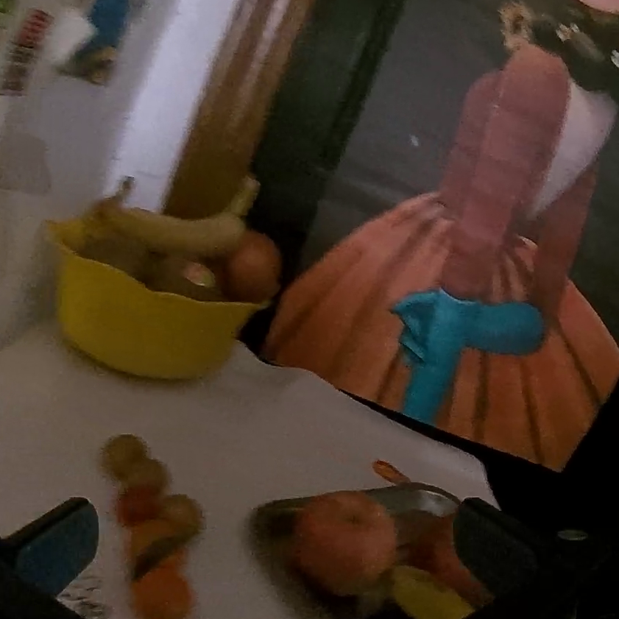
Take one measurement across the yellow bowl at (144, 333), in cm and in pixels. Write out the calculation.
Actual size ≈ 16.7 cm
Edges: (58, 276), (228, 355)
Size in the image = √((228 - 58)² + (355 - 276)²) = 187 px
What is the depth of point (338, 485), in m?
0.451
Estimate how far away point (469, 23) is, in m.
0.668
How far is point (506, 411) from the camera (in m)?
0.887
